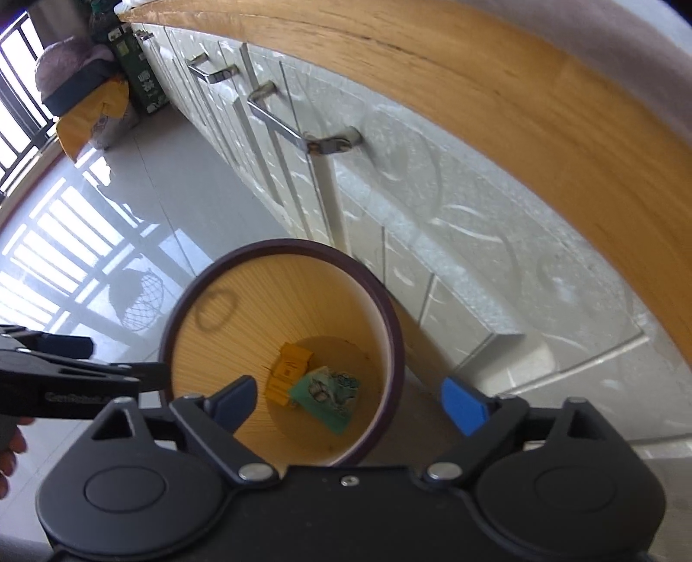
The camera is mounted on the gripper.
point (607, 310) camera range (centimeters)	8.6
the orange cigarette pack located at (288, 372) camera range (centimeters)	50.2
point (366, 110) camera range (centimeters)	13.1
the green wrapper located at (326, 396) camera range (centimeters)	45.5
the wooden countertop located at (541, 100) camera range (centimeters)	3.7
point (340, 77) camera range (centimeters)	12.6
